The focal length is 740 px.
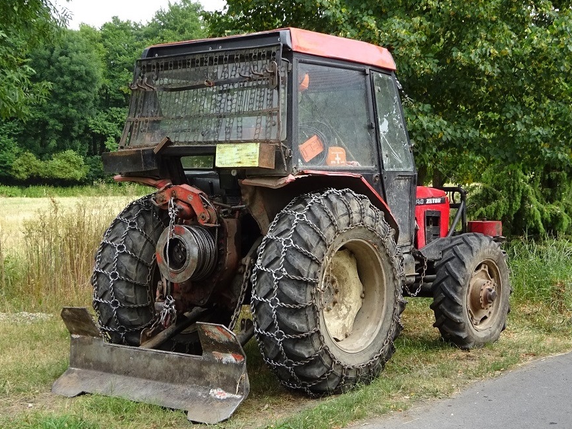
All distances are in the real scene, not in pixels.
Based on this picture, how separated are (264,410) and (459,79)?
585 cm

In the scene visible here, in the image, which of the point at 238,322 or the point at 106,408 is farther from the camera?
the point at 238,322

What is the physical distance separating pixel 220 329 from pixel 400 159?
8.47 feet

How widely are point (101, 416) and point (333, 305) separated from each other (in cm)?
190

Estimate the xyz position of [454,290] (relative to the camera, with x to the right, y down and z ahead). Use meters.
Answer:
(1.51, 0.68, 6.62)

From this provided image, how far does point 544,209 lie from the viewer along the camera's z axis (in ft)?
36.3

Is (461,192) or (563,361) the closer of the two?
(563,361)

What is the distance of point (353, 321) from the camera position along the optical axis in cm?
583

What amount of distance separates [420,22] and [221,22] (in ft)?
10.3

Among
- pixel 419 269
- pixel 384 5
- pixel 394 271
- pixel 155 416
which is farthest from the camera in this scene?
pixel 384 5

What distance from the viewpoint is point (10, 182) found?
4079 centimetres

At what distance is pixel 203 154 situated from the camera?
5.60 m

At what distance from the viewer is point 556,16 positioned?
959 cm

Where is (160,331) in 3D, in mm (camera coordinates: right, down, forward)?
(-988, 921, 5870)

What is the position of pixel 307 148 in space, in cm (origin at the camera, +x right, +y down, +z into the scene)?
(16, -49, 549)

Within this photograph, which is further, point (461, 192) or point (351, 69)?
point (461, 192)

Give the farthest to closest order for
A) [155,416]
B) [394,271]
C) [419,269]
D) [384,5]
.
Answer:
[384,5], [419,269], [394,271], [155,416]

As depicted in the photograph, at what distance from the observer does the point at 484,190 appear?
11457 mm

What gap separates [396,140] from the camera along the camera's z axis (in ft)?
21.6

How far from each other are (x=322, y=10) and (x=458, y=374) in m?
5.23

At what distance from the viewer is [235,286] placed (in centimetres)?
578

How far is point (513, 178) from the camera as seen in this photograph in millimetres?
11222

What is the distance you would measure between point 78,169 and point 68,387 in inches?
1533
